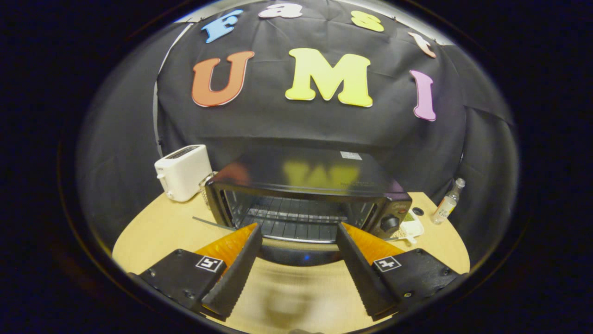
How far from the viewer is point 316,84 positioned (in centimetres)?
50.8

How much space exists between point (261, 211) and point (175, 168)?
324 millimetres

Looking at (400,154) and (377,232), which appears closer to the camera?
(377,232)

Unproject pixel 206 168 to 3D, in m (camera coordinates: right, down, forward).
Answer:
(-0.391, -0.002, 0.533)

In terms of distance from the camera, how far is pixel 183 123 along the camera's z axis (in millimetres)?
531

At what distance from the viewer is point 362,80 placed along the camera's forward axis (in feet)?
1.59

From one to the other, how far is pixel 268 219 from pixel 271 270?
0.14 meters

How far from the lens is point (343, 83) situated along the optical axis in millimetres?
501

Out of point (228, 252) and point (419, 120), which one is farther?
point (419, 120)

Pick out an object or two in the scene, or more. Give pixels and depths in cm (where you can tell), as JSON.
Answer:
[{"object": "small bottle", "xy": [447, 204]}, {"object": "toaster oven", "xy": [305, 195], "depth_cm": 20.5}, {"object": "wire rack", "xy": [292, 220]}, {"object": "small dish", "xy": [411, 228], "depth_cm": 31.6}, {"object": "white toaster", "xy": [182, 171], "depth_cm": 37.9}]

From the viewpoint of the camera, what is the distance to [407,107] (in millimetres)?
496

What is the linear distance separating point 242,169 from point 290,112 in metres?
0.39

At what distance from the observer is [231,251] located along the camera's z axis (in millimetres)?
89

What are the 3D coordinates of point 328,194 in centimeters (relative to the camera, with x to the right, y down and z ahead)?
(3.9, 4.1, 20.4)

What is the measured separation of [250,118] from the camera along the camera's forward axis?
55.9 cm

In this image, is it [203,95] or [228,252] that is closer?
[228,252]

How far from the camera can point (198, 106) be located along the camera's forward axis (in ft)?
1.68

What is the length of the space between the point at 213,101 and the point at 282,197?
2.010 ft
